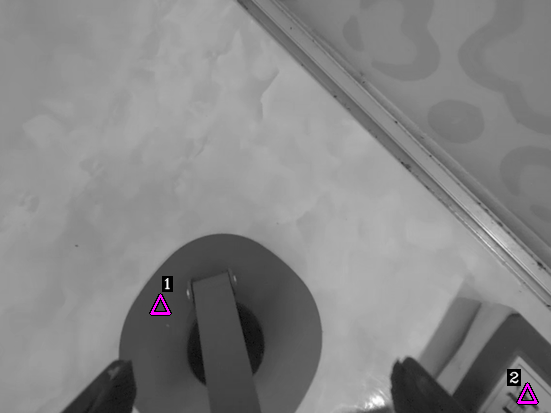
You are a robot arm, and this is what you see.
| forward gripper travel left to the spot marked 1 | 1.8in |
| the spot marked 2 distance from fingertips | 5.0in |
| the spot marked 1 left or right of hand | left |
